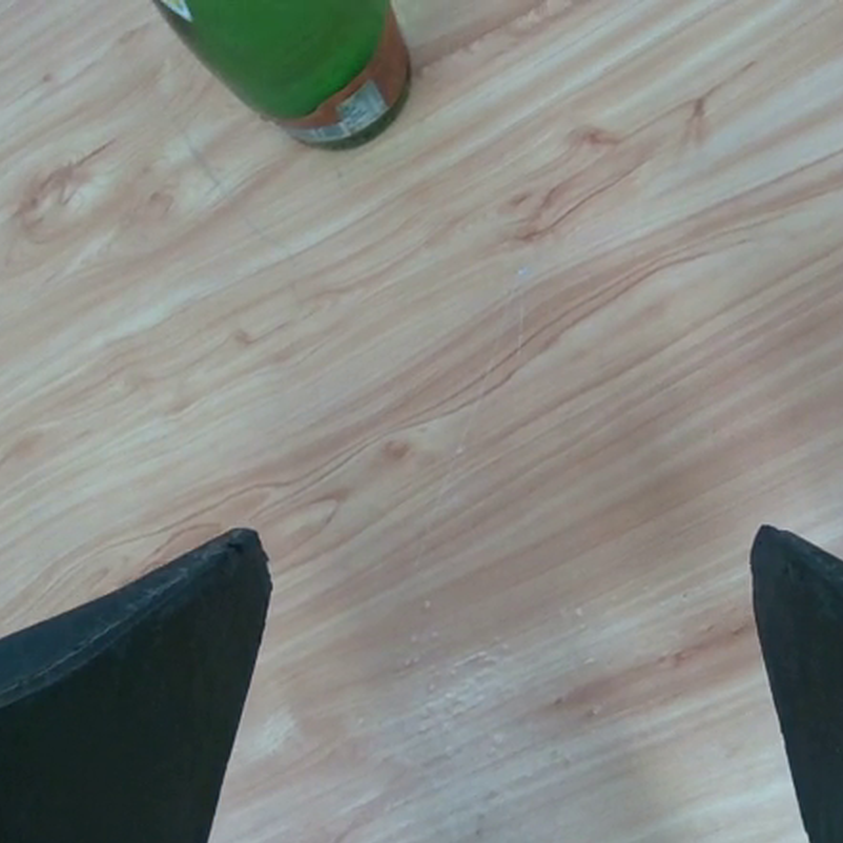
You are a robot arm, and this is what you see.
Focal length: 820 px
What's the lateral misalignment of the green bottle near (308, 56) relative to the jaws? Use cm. For the green bottle near (308, 56): 6.2 centimeters left.
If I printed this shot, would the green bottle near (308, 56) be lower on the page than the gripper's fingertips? No.
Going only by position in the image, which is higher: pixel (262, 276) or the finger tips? In the image, pixel (262, 276) appears higher than the finger tips.
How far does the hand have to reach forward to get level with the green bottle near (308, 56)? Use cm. 19.4 centimeters.
